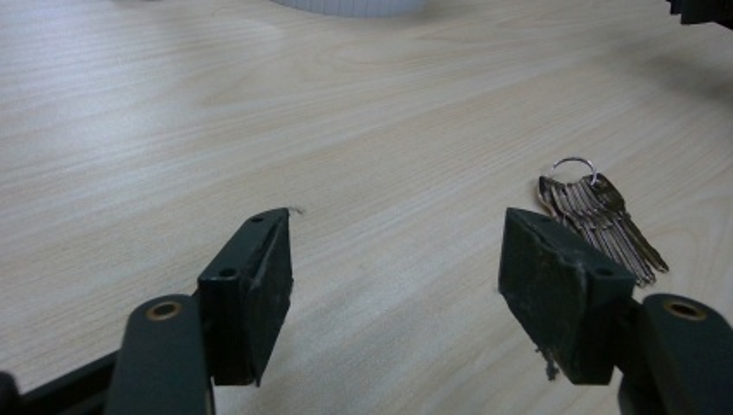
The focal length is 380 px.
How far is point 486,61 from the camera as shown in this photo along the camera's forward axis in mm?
276

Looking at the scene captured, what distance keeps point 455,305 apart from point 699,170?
0.21 metres

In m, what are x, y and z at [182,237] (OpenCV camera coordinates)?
(-0.064, 0.011, 0.131)

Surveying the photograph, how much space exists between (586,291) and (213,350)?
0.07 meters

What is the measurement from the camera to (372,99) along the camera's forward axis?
21.2 centimetres

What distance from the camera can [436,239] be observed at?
15.2 cm

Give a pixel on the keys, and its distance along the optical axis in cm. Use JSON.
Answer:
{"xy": [600, 222], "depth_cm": 17.3}

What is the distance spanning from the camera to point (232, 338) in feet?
0.21

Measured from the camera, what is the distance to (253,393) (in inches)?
4.09

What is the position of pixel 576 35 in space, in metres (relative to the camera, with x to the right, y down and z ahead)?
(0.206, -0.167, 0.360)

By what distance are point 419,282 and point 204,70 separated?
16.1 centimetres

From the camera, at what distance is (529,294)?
0.08 meters

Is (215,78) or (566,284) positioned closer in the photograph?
(566,284)

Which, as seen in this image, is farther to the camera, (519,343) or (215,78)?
(215,78)

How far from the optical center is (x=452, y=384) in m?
0.12

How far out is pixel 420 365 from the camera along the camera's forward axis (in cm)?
11.7

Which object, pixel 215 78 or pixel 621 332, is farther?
pixel 215 78

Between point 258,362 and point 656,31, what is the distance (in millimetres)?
528
